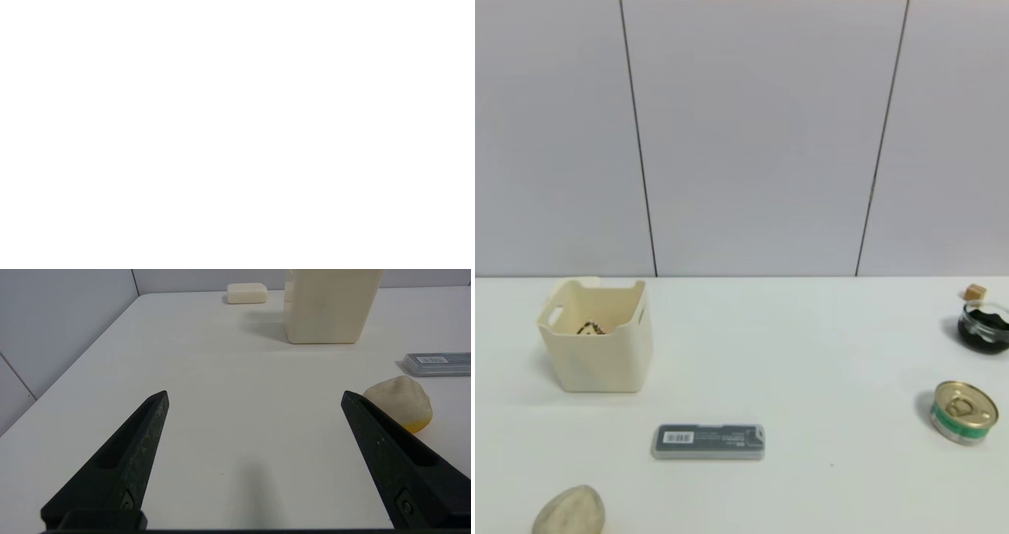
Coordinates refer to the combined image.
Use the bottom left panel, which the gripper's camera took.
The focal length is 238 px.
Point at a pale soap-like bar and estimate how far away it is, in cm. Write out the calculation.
Pixel: (247, 293)
Opposite edges: (226, 293), (267, 292)
Size in pixels = √((267 − 226)² + (293 − 292)²) = 41 px
Physical size ≈ 8.5 cm
Depth = focal length × physical size ÷ size in pixels = 238 × 8.5 ÷ 41 = 49.3 cm
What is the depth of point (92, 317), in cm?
42.2
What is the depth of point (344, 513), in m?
0.18
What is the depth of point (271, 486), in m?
0.20
